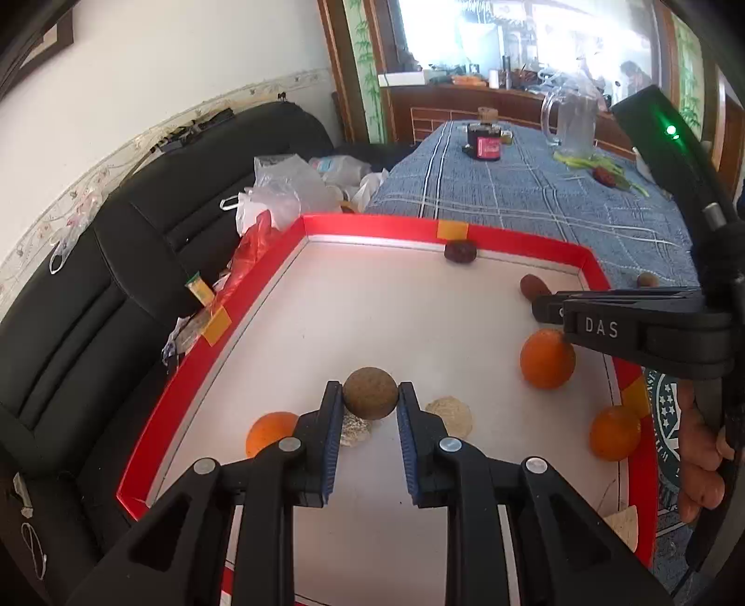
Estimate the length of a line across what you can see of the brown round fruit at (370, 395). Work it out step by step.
Actual size ≈ 2.2 cm
Edge pixels: (370, 367), (370, 420)
Apparent size = 420 - 367 = 53 px
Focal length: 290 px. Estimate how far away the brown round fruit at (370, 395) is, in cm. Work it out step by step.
Distance = focal length × actual size / apparent size = 290 × 2.2 / 53 = 12.0 cm
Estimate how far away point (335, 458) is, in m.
0.088
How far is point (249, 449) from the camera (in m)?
0.104
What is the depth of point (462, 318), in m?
0.181
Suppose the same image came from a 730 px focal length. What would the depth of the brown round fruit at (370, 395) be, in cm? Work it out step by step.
Distance = focal length × actual size / apparent size = 730 × 2.2 / 53 = 30.3 cm
